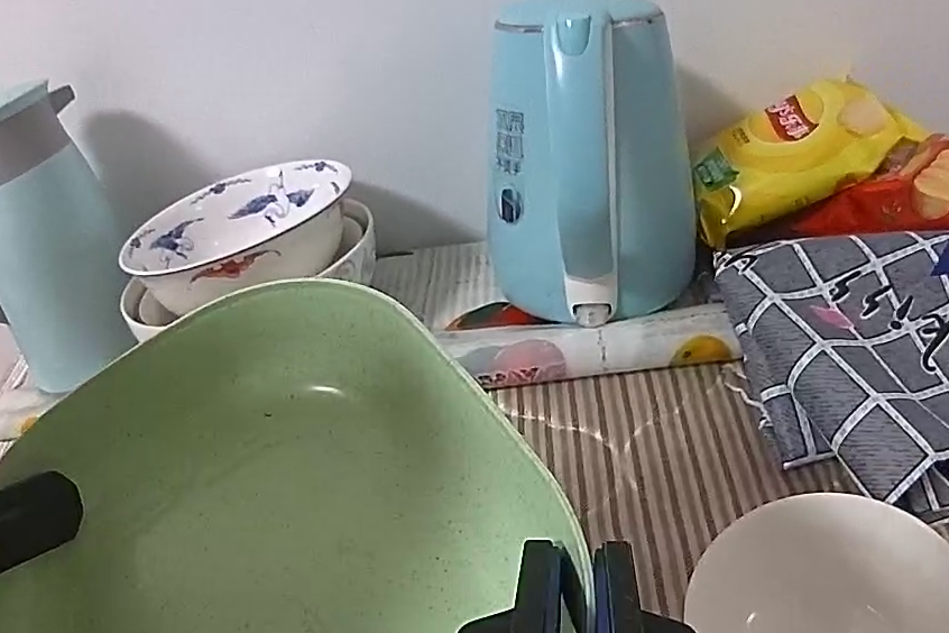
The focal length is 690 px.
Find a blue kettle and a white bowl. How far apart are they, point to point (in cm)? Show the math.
Blue kettle: pixel (583, 159), depth ≈ 33.7 cm
White bowl: pixel (838, 631), depth ≈ 29.0 cm
Offset across the image ≈ 25.7 cm
Depth offset = 33.7 - 29.0 = 4.7 cm
Straight-line distance = √(offset across the image² + depth offset²) = √(25.7² + 4.7²) = 26.1 cm
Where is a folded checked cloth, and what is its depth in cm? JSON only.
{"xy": [932, 350], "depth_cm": 37.0}
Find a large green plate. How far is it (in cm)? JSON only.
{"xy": [270, 541], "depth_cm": 14.9}
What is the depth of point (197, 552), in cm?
14.7
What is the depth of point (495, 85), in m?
0.410
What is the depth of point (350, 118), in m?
0.505
